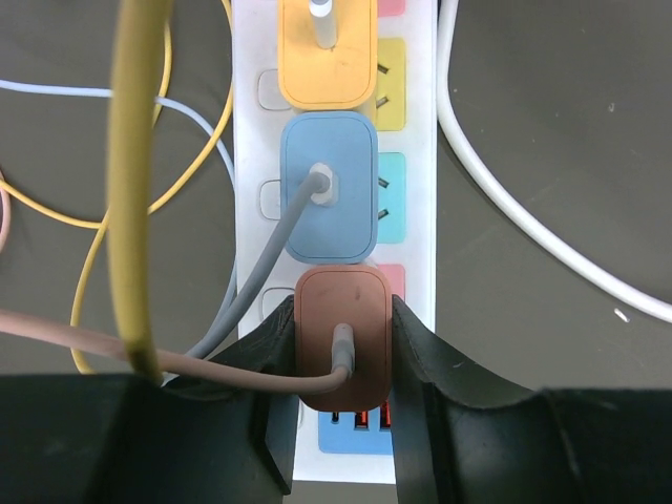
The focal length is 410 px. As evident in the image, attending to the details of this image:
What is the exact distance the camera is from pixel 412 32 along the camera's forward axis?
149 mm

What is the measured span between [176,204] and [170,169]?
0.016m

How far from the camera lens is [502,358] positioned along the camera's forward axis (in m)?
0.185

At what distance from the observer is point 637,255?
17.7 centimetres

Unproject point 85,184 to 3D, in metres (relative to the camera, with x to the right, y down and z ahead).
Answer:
(-0.123, -0.033, 0.195)

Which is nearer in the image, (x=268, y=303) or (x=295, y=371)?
(x=295, y=371)

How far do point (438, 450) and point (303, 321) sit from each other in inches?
2.28

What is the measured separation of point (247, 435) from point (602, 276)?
168 millimetres

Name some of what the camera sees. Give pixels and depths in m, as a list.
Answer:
- brown plug (338, 316): 0.116 m
- white power strip (255, 147): 0.156 m

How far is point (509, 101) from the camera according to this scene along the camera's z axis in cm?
17.7

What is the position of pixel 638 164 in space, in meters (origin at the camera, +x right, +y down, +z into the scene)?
(0.128, -0.038, 0.174)

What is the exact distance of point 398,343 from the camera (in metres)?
0.109

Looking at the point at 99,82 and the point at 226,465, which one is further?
the point at 99,82

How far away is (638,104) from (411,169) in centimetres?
10.8

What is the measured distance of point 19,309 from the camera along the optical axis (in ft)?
0.667

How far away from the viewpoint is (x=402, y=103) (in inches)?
5.93

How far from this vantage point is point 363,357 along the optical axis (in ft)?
0.380

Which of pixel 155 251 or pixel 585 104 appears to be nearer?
pixel 585 104
